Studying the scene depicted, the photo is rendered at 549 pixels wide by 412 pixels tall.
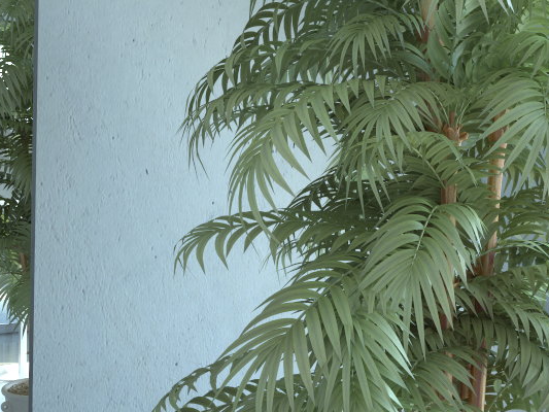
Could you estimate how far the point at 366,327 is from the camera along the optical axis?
1.21 meters

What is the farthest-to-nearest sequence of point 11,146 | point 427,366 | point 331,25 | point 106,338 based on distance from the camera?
1. point 106,338
2. point 11,146
3. point 331,25
4. point 427,366

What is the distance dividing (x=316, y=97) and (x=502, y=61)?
0.30 meters

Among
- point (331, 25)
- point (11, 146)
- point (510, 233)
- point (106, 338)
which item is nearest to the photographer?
point (510, 233)

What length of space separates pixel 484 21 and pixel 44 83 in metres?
1.23

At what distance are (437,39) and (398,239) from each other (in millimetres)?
359

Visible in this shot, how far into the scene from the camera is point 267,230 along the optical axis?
45.9 inches

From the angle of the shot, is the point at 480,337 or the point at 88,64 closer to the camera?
the point at 480,337

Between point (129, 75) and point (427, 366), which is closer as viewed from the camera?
point (427, 366)

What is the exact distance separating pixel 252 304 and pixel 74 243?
0.55m

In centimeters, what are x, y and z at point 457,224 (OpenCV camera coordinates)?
(31, 3, 152)

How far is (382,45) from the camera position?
1365mm

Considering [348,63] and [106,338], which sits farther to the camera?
[106,338]

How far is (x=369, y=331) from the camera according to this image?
1.21 m

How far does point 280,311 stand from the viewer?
1.24m

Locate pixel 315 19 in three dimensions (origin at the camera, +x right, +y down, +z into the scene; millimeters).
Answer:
(76, -345, 1666)

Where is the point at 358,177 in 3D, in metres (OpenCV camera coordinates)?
(0.12, -0.04, 1.34)

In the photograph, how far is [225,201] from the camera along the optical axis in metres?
2.52

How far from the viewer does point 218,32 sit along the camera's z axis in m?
2.47

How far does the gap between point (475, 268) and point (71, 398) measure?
119 cm

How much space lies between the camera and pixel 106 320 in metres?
2.36

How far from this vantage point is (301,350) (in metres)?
1.18

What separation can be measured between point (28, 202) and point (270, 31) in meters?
0.82
